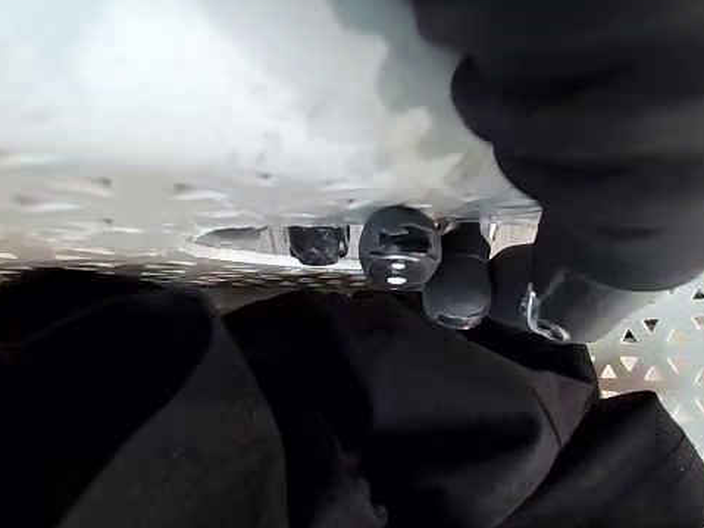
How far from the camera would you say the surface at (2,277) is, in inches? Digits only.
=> 4.4
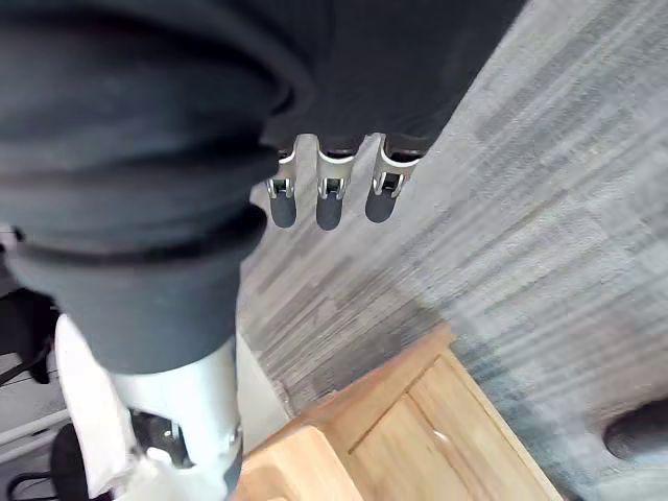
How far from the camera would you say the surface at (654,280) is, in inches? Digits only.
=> 17.5
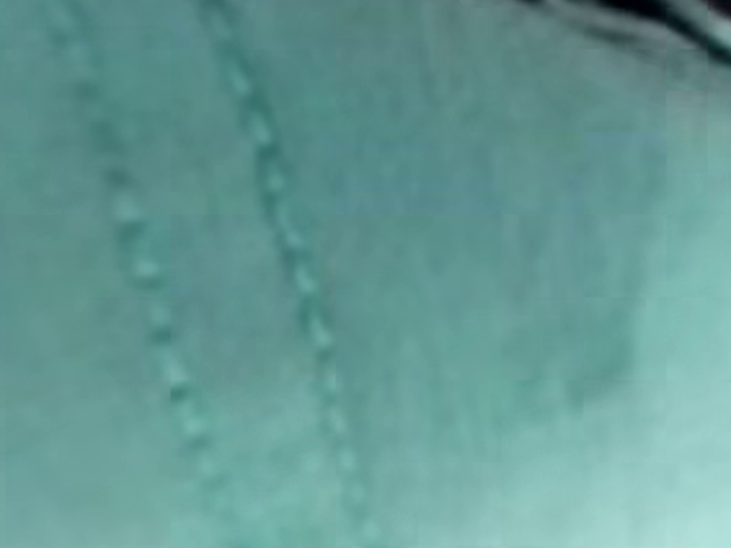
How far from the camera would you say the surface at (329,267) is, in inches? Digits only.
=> 1.9
